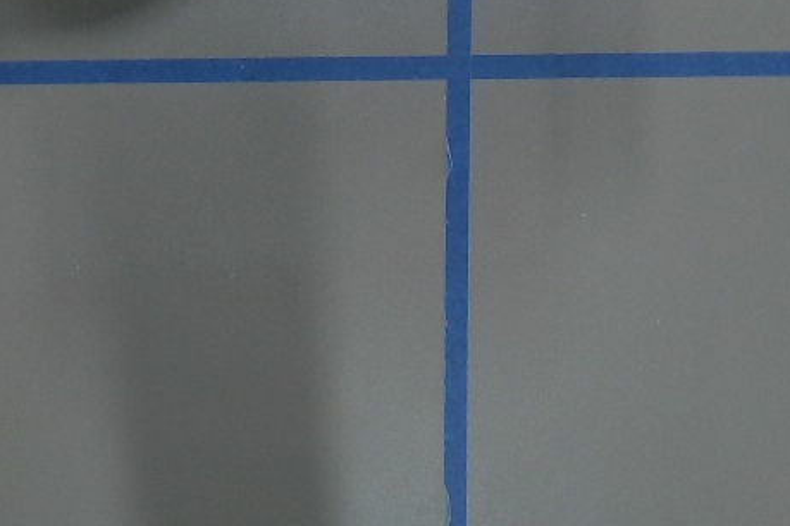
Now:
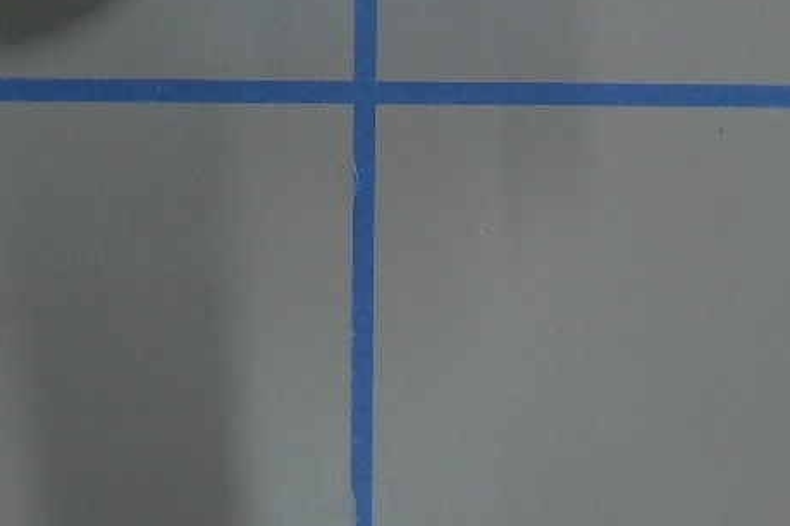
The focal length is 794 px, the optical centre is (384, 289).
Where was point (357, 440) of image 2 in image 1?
[450, 435]
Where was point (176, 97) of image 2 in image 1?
[261, 76]
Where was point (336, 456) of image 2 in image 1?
[428, 451]
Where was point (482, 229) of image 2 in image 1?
[585, 211]
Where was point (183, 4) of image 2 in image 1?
out of view
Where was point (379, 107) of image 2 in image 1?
[474, 82]
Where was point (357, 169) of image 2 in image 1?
[450, 149]
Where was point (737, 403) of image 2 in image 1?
out of view
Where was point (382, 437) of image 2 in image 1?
[477, 432]
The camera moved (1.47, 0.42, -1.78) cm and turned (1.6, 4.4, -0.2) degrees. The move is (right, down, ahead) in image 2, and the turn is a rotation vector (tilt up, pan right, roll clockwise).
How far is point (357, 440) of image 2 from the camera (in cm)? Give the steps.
Same point in image 1: (450, 435)
Lens distortion: small
Without the rotation = (450, 435) rotated by (-1.6, -4.4, 0.2) degrees = (389, 458)
Disparity in x = 389 - 357 = 32 px
Pixels from centre = 389 - 384 = 5 px
Depth = (focal length × move right - pixels from centre × move ahead) / disparity = (794 × 1.47 - 5 × (-1.78)) / 32 = (1167.18 - (-8.9)) / 32 = 1176.08 / 32 = 36.8 cm
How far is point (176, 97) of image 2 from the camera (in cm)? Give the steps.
Same point in image 1: (261, 76)
Lens distortion: small
Without the rotation = (261, 76) rotated by (-1.6, -4.4, 0.2) degrees = (200, 96)
Disparity in x = 200 - 176 = 24 px
Pixels from centre = 200 - 384 = -184 px
Depth = (focal length × move right - pixels from centre × move ahead) / disparity = (794 × 1.47 - (-184) × (-1.78)) / 24 = (1167.18 - 327.52) / 24 = 839.66 / 24 = 35.0 cm
